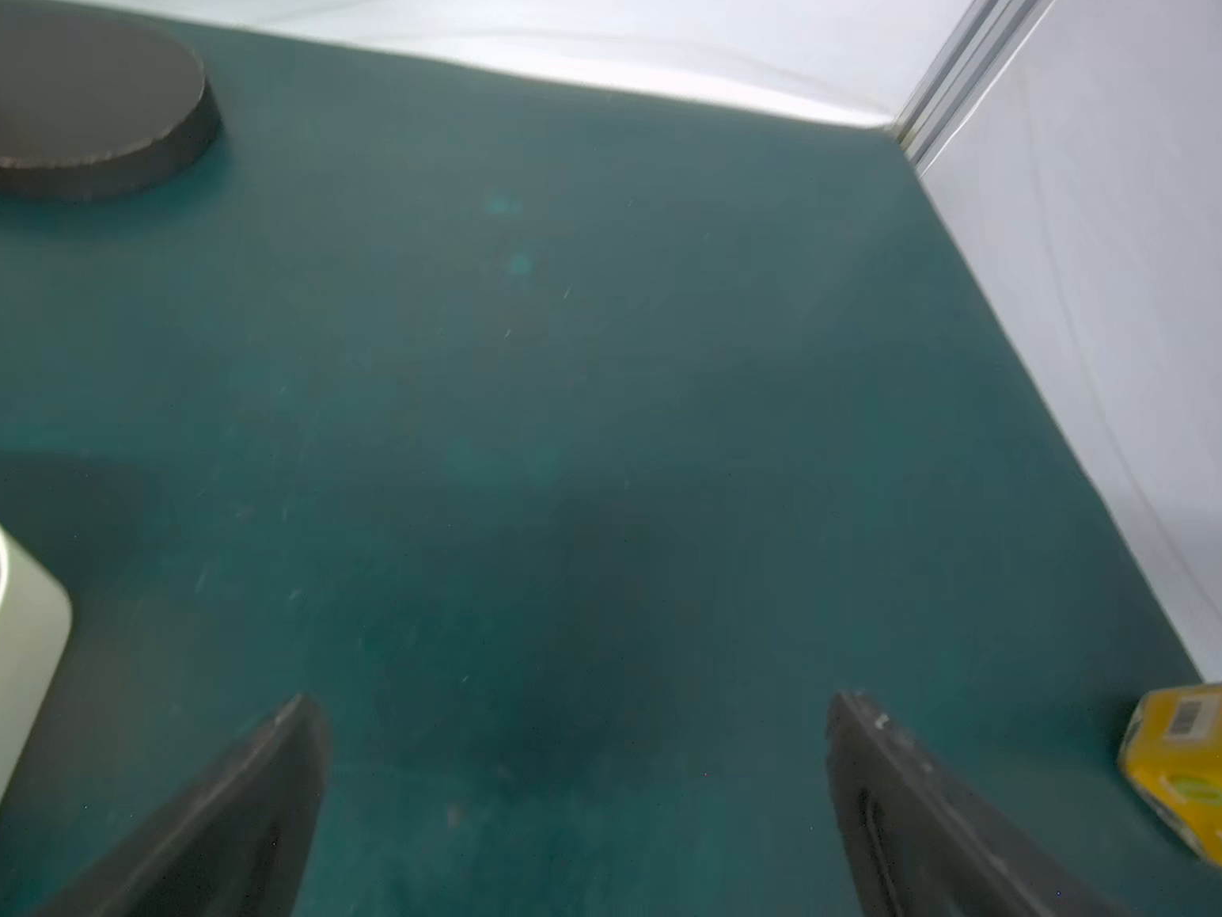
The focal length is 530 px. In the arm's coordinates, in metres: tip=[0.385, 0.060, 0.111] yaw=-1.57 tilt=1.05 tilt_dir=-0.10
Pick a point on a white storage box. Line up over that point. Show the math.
White storage box: at (13, 667)
Spot straight below the gripper: (521, 773)
Error right in the picture: about -0.144 m
Error up in the picture: about 0.020 m
Picture right, in the arm's axes = (cos(yaw), sin(yaw)) = (cos(-1.57), sin(-1.57)) = (0.001, -1.000)
Picture up, in the arm's axes = (-sin(yaw), cos(yaw)) = (1.000, 0.001)
Move = error right * picture right + error up * picture up = -0.144 * (0.001, -1.000) + 0.020 * (1.000, 0.001) = (0.020, 0.144) m
New position = tip + move = (0.385, 0.060) + (0.020, 0.144) = (0.405, 0.204) m
Length of the move = sqrt(0.020^2 + 0.144^2) = 0.145 m
Lined up before moving (within 0.02 m)? 0.145 >= 0.02, so no
